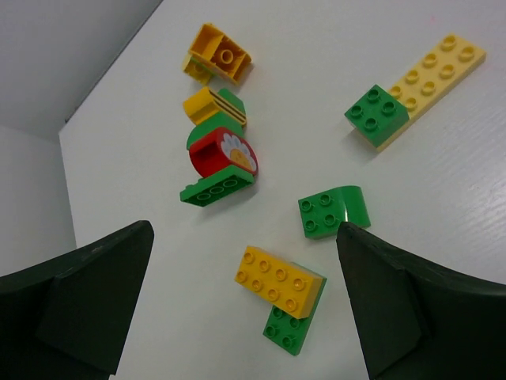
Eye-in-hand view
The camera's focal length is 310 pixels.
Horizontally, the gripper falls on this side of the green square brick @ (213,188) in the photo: right
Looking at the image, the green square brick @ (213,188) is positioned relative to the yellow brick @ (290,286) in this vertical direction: up.
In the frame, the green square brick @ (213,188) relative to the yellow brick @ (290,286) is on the left.
